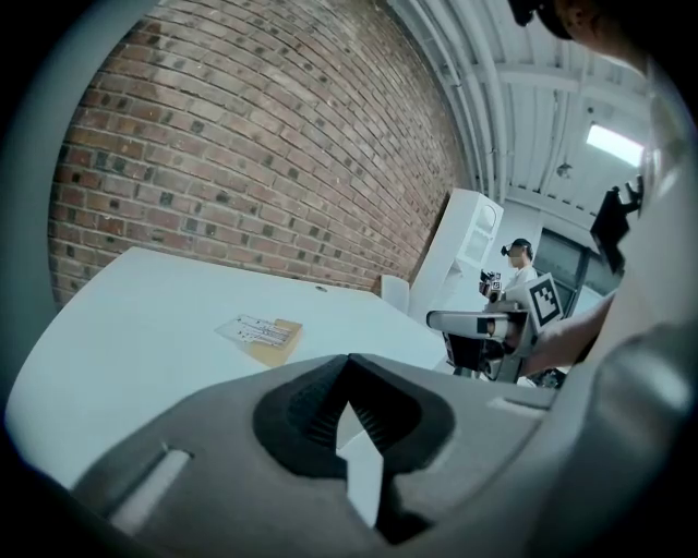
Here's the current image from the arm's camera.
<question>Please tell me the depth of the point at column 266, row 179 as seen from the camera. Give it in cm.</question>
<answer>Around 49.5 cm.</answer>
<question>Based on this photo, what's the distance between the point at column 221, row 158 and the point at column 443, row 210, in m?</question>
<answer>Approximately 1.743 m.</answer>
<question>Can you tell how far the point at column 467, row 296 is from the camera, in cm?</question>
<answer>Estimated at 172.9 cm.</answer>
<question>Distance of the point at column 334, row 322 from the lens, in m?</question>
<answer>I'd say 0.507 m.</answer>
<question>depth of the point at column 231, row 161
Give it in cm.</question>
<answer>39.8 cm.</answer>
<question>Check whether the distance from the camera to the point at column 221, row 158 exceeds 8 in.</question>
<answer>yes</answer>
